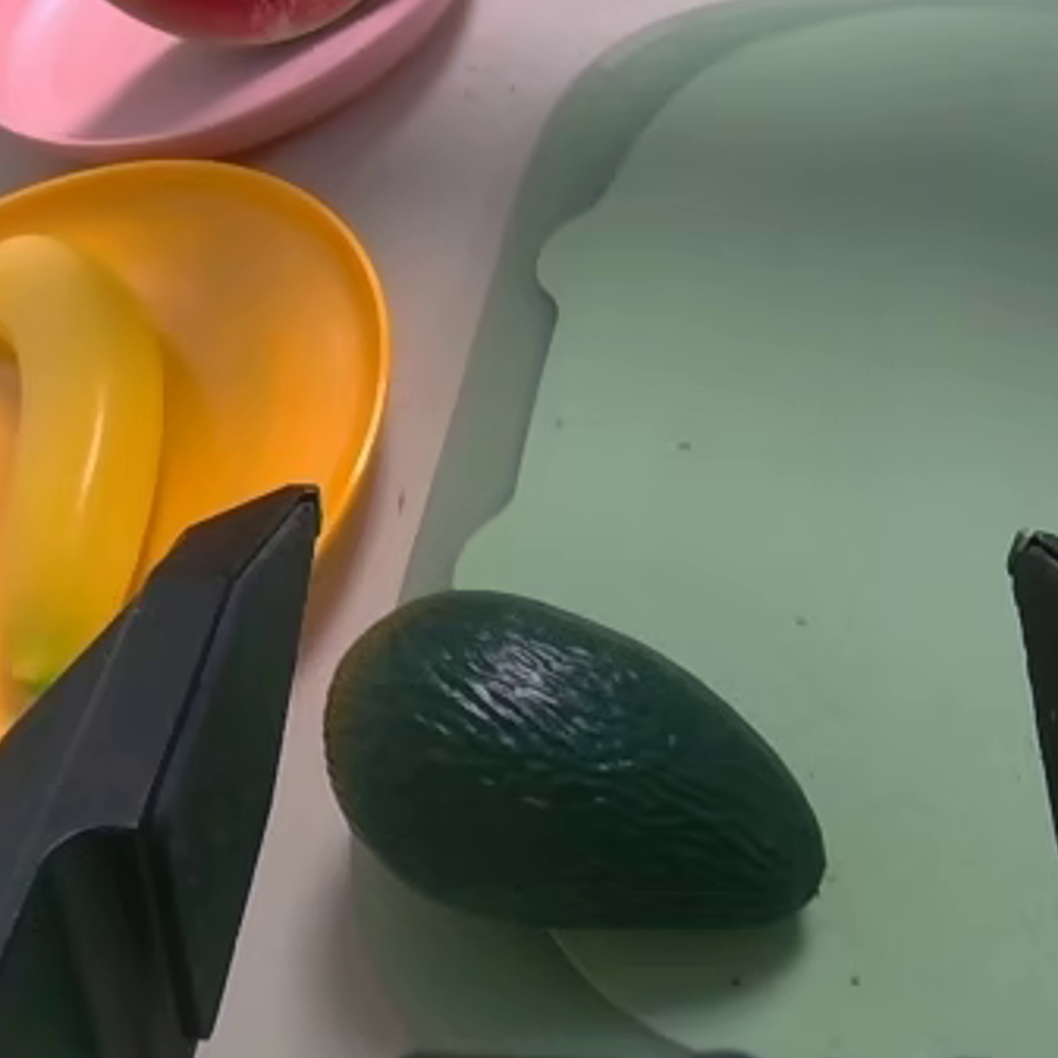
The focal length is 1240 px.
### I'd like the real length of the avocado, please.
9.0 centimetres

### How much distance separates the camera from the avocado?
20.0 centimetres

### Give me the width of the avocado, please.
5.2 centimetres

